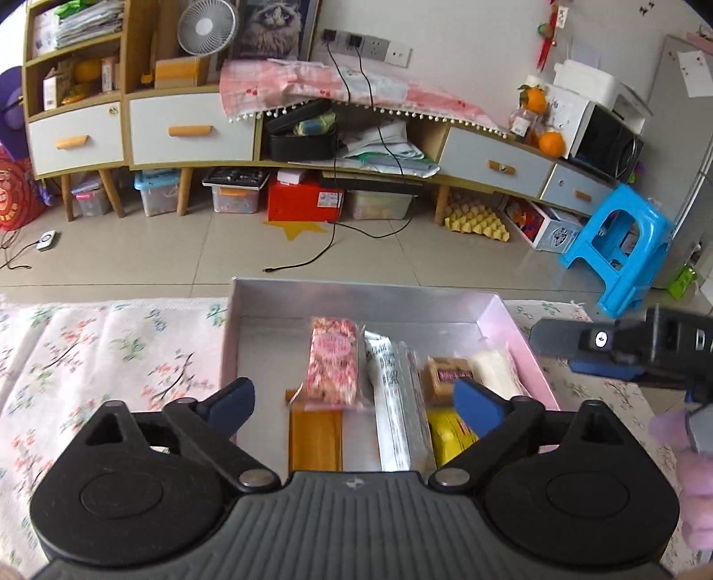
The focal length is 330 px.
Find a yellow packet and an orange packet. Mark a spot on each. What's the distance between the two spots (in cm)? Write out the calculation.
Yellow packet: pixel (448, 435), depth ≈ 17.1 cm
Orange packet: pixel (314, 439), depth ≈ 16.4 cm
Offset across the image ≈ 7.4 cm
Depth offset = 17.1 - 16.4 = 0.7 cm
Distance = sqrt(offset across the image^2 + depth offset^2) = sqrt(7.4^2 + 0.7^2) = 7.4 cm
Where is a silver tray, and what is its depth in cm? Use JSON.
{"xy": [356, 296], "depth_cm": 22.9}
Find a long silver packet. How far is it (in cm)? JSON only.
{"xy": [394, 401], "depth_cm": 17.4}
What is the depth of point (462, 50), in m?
0.723
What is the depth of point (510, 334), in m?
0.242
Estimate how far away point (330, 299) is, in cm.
22.4
